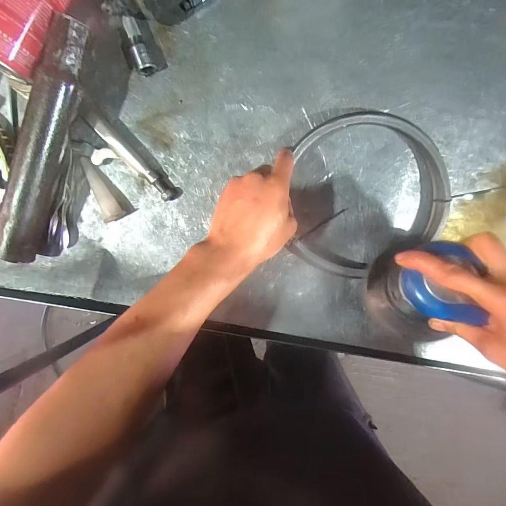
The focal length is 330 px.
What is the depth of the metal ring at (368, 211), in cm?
40.1
